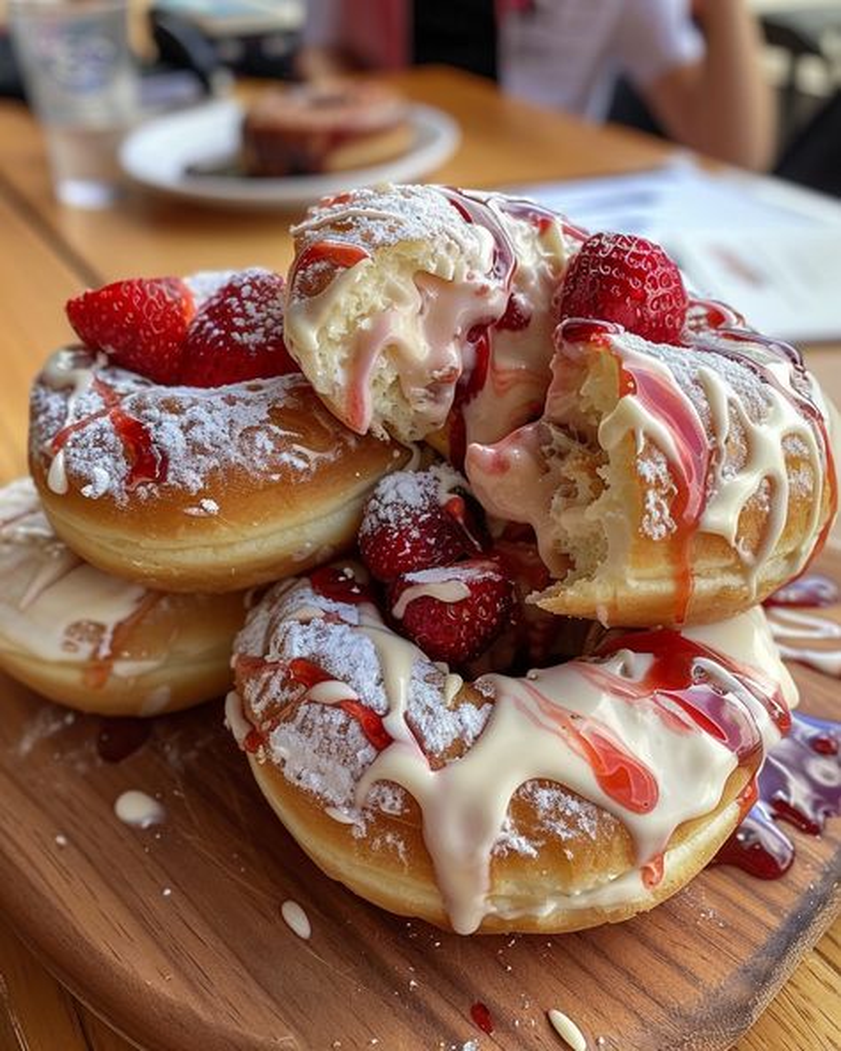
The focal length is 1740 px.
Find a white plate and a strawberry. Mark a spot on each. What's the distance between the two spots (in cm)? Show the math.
White plate: pixel (222, 141), depth ≈ 83.0 cm
Strawberry: pixel (625, 286), depth ≈ 36.1 cm
Difference in the image plane ≈ 19.2 cm
Depth difference = 83.0 − 36.1 = 46.9 cm
Total distance = √(difference in the image plane² + depth difference²) = √(19.2² + 46.9²) = 50.7 cm
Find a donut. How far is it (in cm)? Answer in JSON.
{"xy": [499, 760], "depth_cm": 33.4}
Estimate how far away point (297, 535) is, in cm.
37.1
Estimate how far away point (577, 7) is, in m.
1.018
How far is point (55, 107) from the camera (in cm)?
80.4
